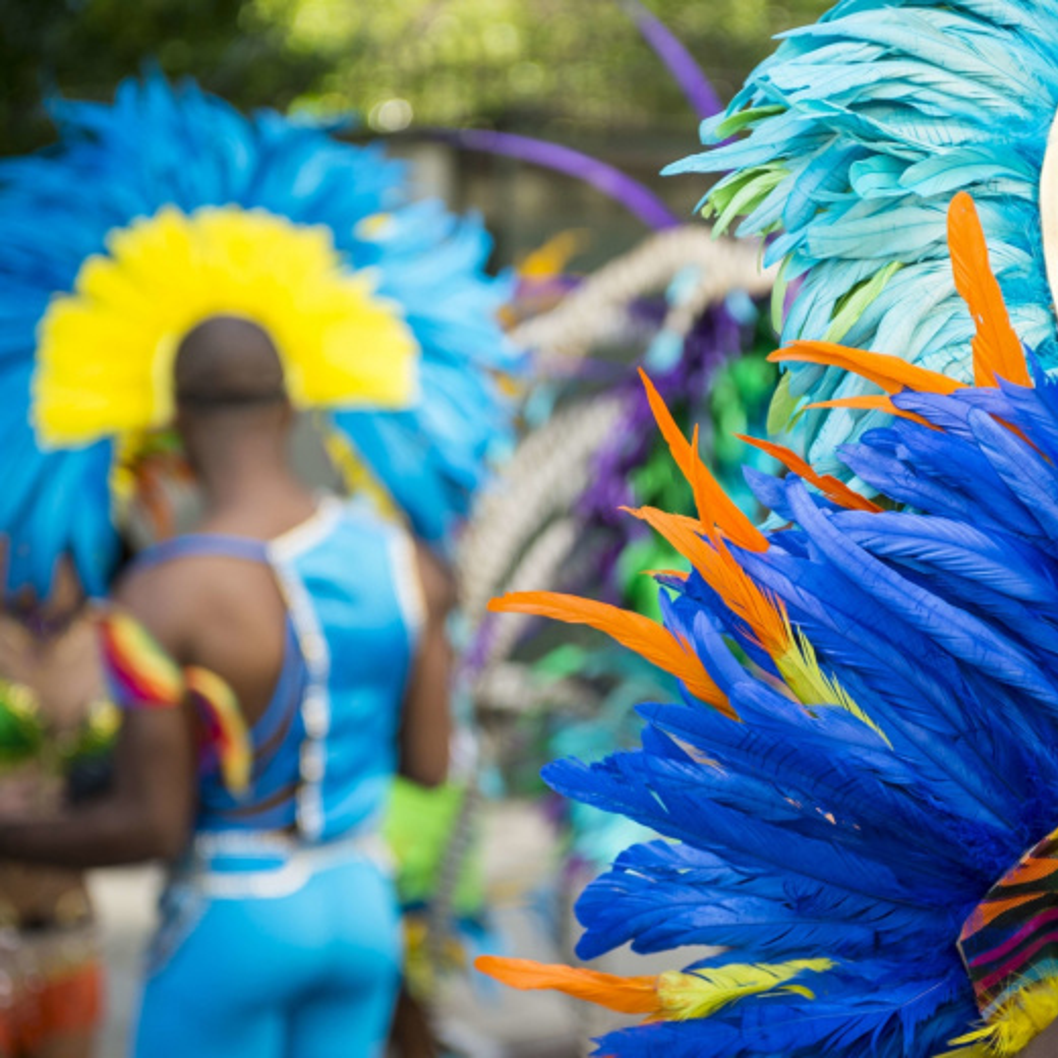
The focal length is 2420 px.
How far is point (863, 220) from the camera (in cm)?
198.8
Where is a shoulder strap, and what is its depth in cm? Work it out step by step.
Location: (204, 548)
Edges: (135, 560), (267, 546)
Size in pixels = sqrt((267 - 135)^2 + (560 - 546)^2) = 133 px
Actual size ≈ 17.2 cm
Distance from the camera = focal length * actual size / size in pixels = 2420 * 17.2 / 133 = 313.0 cm
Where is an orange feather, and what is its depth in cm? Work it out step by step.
Location: (623, 635)
Edges: (493, 599), (735, 713)
Size in pixels = sqrt((735 - 493)^2 + (713 - 599)^2) = 268 px
Actual size ≈ 21.4 cm
Distance from the camera = focal length * actual size / size in pixels = 2420 * 21.4 / 268 = 193.2 cm
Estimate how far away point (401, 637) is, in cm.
328.8
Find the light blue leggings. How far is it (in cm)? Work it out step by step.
Location: (281, 975)
Edges: (137, 1032), (397, 930)
Size in pixels = sqrt((397 - 137)^2 + (1032 - 930)^2) = 279 px
Actual size ≈ 36.8 cm
Distance from the camera = focal length * actual size / size in pixels = 2420 * 36.8 / 279 = 319.2 cm
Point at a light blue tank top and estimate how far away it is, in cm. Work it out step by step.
Location: (324, 676)
Edges: (304, 839), (344, 505)
Size in pixels = sqrt((344 - 304)^2 + (839 - 505)^2) = 336 px
Actual size ≈ 44.7 cm
Distance from the camera = focal length * actual size / size in pixels = 2420 * 44.7 / 336 = 321.9 cm
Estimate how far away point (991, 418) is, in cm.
188.9
